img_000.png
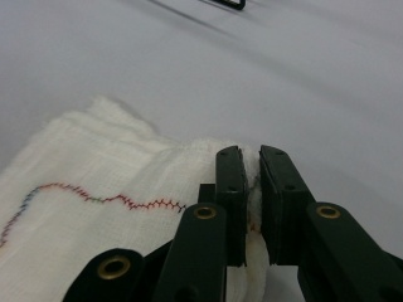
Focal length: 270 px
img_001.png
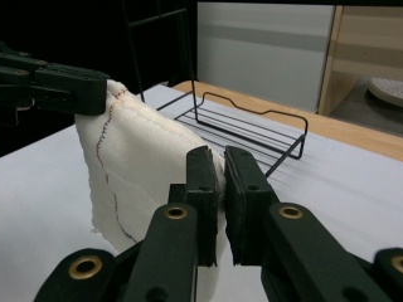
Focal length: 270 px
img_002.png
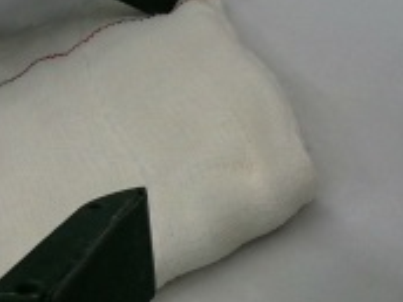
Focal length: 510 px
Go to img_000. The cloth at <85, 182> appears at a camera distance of twelve centimetres.
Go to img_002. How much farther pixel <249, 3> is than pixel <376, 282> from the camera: nine centimetres.
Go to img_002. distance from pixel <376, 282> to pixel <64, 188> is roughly ten centimetres
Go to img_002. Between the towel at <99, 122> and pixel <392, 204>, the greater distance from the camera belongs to the towel at <99, 122>.
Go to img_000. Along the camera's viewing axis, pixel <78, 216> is eleven centimetres out.
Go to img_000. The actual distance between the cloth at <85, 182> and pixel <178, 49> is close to twelve centimetres.
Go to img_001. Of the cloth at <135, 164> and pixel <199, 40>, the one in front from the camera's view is the cloth at <135, 164>.
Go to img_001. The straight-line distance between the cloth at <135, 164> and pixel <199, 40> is one hundred eighty-one centimetres.
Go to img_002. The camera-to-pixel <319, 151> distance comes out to fifteen centimetres.
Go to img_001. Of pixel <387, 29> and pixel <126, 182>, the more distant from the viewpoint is pixel <387, 29>.
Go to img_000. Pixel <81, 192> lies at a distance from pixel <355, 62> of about seventeen centimetres.
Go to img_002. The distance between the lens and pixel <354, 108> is sixteen centimetres.
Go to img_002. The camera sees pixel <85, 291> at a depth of seven centimetres.
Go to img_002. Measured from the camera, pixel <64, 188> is seventeen centimetres away.
